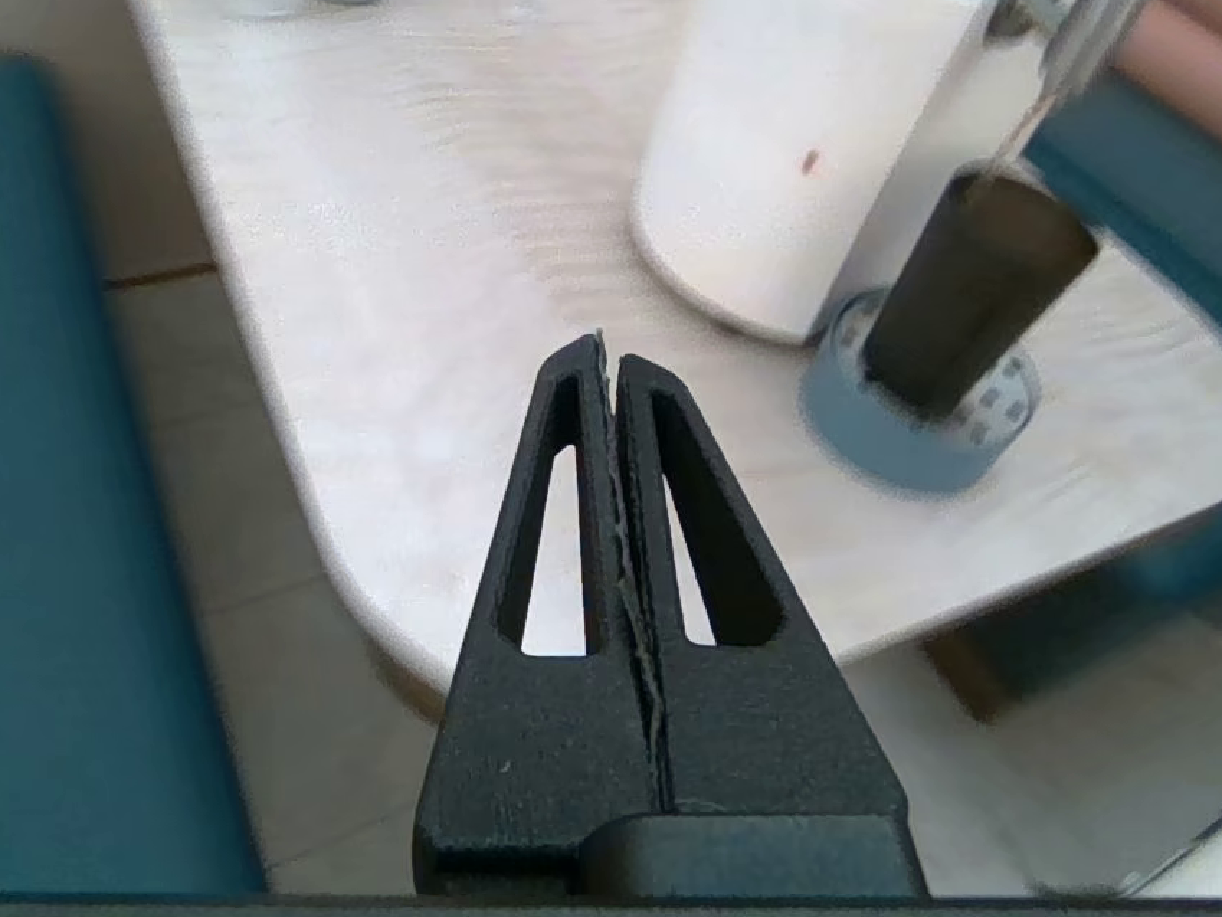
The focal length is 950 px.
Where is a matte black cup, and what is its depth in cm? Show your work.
Pixel: (1005, 249)
Edge pixels: (891, 393), (1043, 192)
Span in pixels = sqrt((1043 - 891)**2 + (393 - 192)**2) = 252 px
Physical span ~ 12.3 cm
Depth = focal length * physical span / span in pixels = 950 * 12.3 / 252 = 46.4 cm
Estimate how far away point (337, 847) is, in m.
1.035
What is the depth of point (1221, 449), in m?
0.590
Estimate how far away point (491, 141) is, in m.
0.705
